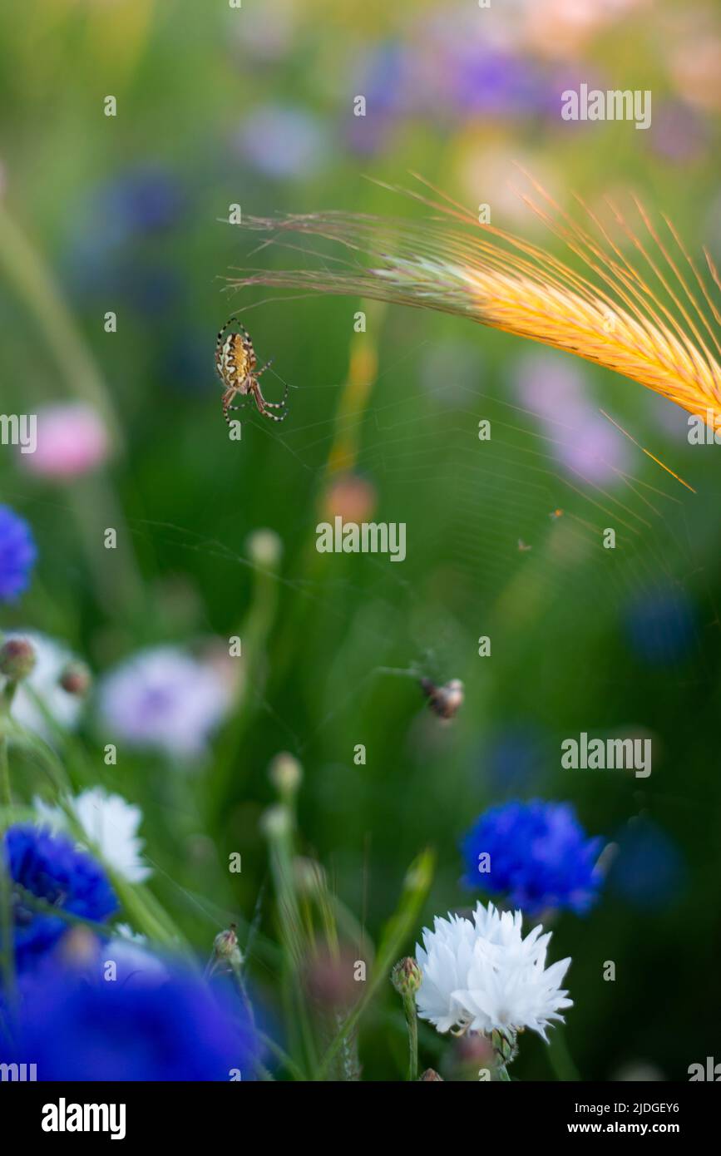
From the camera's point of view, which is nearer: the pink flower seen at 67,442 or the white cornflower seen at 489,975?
the white cornflower
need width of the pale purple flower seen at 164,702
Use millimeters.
40 mm
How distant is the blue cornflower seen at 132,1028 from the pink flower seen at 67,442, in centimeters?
30.8 cm
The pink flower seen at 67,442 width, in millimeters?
31 mm
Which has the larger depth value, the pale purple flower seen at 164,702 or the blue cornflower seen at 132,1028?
the pale purple flower
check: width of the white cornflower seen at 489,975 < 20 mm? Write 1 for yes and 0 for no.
0
